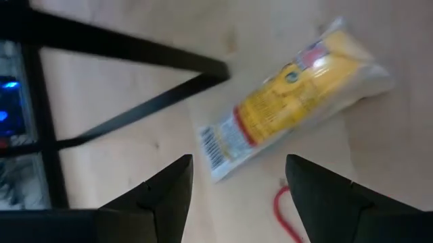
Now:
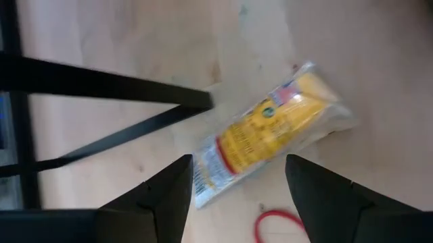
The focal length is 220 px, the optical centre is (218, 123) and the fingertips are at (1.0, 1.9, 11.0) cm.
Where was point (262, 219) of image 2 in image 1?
[282, 194]
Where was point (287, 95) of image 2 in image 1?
[313, 57]
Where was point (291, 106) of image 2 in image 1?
[318, 69]
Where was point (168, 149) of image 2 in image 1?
[184, 124]
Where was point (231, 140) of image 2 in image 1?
[251, 110]
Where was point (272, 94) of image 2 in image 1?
[295, 57]
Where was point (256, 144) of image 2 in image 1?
[277, 112]
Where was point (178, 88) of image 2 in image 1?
[191, 55]
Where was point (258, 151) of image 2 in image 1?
[280, 119]
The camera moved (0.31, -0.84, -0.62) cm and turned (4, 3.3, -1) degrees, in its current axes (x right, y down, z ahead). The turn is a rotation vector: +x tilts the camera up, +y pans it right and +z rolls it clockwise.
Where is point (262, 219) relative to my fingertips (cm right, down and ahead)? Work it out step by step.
Same point in image 1: (282, 194)
Lens distortion: small
Corrected for the turn = (282, 194) rotated by (-4, -3.3, 1) degrees = (269, 211)
Parallax in y = 211 - 219 = -8 px, too small to triangulate
Depth ≈ 13.3 cm
Right of the camera = (x - centre x) · depth / focal length = (262 - 218) · 13.3 / 220 = 2.7 cm
Down from the camera = (y - centre y) · depth / focal length = (219 - 123) · 13.3 / 220 = 5.8 cm
Offset = (right, down, depth) - fingertips = (2.7, 5.8, 13.3) - (1.0, 1.9, 11.0) = (1.7, 3.9, 2.3) cm
Between the fingers? no
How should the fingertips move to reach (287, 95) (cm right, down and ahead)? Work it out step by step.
Same point in image 1: (313, 57)
Lens distortion: small
Corrected for the turn = (313, 57) rotated by (-4, -3.3, 1) degrees = (298, 76)
Parallax in y = 76 - 95 = -19 px
Pixels from centre = 76 - 123 = -47 px
Depth = (focal length · move down - pixels from centre · move ahead) / parallax = (220 · (-0.84) - (-47) · (-0.62)) / (-19) = (-184.8 - 29.14) / (-19) = -213.94 / (-19) = 11.3 cm
Right of the camera = (x - centre x) · depth / focal length = (287 - 218) · 11.3 / 220 = 3.5 cm
Down from the camera = (y - centre y) · depth / focal length = (95 - 123) · 11.3 / 220 = -1.4 cm
Offset = (right, down, depth) - fingertips = (3.5, -1.4, 11.3) - (1.0, 1.9, 11.0) = (2.5, -3.3, 0.3) cm
Between the fingers? no
